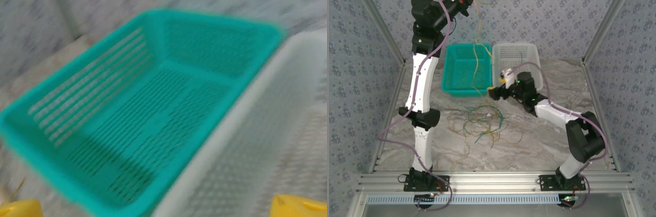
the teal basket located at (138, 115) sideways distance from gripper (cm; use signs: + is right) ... -2.4
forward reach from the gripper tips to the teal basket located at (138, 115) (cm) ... 33.4
